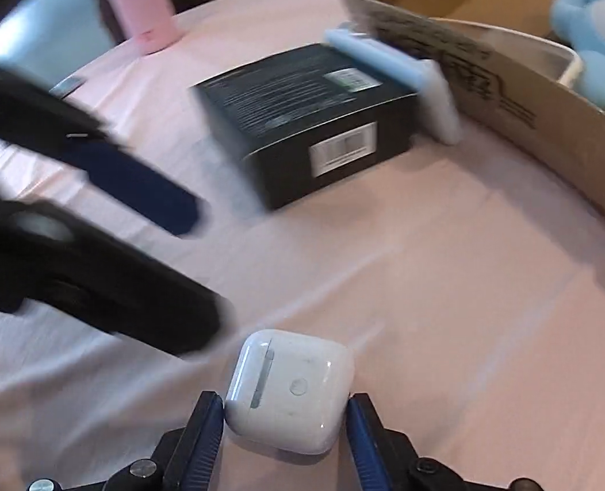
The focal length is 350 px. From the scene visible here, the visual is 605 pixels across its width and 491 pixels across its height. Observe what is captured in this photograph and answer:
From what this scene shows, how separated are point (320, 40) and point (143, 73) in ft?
0.660

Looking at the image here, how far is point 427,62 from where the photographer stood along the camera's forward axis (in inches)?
6.84

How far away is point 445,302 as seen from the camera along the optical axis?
142 mm

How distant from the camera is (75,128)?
95mm

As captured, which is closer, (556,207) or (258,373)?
(258,373)

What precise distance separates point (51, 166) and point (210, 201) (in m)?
0.197

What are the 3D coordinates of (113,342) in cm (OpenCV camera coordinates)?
(-8.9, 4.3, 14.4)

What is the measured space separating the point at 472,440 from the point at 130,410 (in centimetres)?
13.9

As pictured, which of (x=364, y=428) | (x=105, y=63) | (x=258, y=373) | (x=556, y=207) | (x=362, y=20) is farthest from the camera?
(x=105, y=63)

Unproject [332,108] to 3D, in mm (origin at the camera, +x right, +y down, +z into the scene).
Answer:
(16, -71, 171)

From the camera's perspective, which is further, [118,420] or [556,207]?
[556,207]

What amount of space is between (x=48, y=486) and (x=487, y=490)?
0.107 m

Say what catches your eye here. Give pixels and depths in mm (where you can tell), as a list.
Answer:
- cardboard box (571,112)
- clear container (566,61)
- white earbud case (288,391): 107 mm
- black box (313,124): 164 mm

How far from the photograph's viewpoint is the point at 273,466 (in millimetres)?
108

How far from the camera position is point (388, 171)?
0.633 ft

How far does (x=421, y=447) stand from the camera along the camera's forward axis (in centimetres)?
10.7

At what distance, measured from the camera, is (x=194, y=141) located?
0.234 m

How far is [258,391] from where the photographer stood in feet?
0.355
